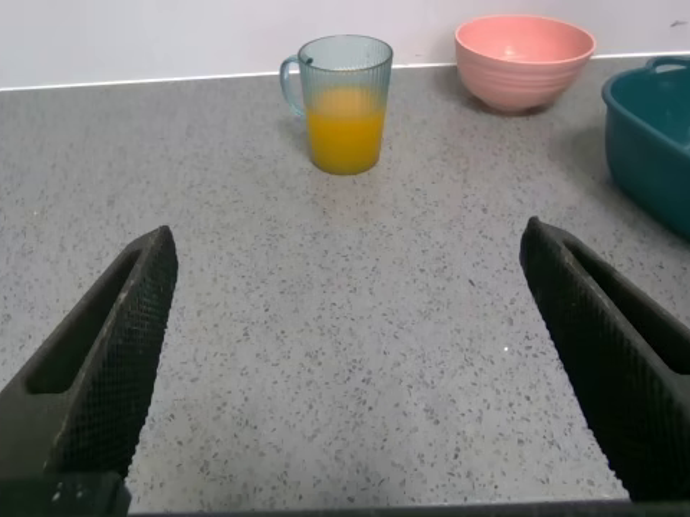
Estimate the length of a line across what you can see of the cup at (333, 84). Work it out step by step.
Physical span ≈ 13.1 cm
Edge pixels: (323, 170), (340, 34)
Apparent span = √((340 - 323)² + (170 - 34)²) = 137 px
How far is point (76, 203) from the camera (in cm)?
44.7
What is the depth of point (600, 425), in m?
0.089
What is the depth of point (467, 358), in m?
0.306
